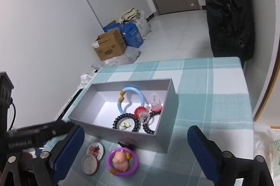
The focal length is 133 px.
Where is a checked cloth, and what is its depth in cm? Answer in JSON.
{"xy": [215, 103], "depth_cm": 19.9}
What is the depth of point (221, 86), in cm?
21.5
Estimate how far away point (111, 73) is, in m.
0.415
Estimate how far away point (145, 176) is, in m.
0.161
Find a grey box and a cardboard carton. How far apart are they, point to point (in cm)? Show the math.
Grey box: at (168, 112), depth ≈ 18.0 cm
Cardboard carton: at (109, 46), depth ≈ 116.8 cm
Gap in the image plane ≈ 51.8 cm
Depth gap = 116.8 - 18.0 = 98.8 cm
Distance = √(gap in the image plane² + depth gap²) = √(51.8² + 98.8²) = 111.6 cm
